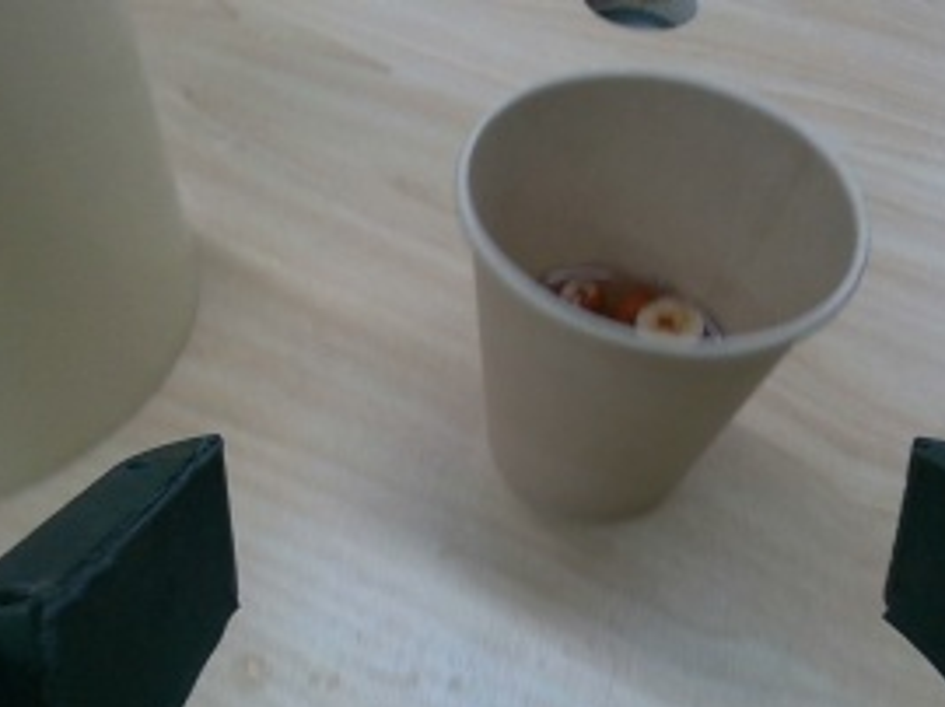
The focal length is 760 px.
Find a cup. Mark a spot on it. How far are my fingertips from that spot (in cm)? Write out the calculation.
Where the fingertips would meet: pixel (551, 464), depth: about 11.2 cm
Cup: pixel (638, 173), depth: about 17.7 cm
Ahead = object depth - fingertip depth = 17.7 - 11.2 = 6.5 cm
Right of the fingertips: about 2.6 cm
Down from the fingertips: about -6.4 cm
Total distance = sqrt(ahead^2 + right^2 + down^2) = sqrt(6.5^2 + 2.6^2 + (-6.4)^2) = 9.5 cm
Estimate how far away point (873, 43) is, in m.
0.317
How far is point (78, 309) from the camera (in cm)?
17.1
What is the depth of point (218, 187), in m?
0.247
